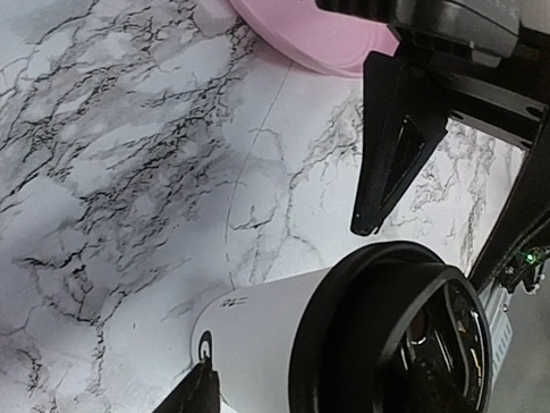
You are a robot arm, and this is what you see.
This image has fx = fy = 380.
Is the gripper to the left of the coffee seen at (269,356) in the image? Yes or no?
no
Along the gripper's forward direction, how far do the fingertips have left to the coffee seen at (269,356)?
1.7 centimeters
